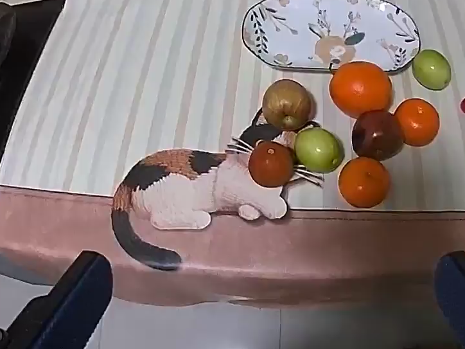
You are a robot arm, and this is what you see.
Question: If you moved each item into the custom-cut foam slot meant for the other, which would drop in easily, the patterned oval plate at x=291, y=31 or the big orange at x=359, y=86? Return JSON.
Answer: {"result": "the big orange"}

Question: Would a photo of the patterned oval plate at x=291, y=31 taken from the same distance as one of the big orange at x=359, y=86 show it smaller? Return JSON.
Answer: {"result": "no"}

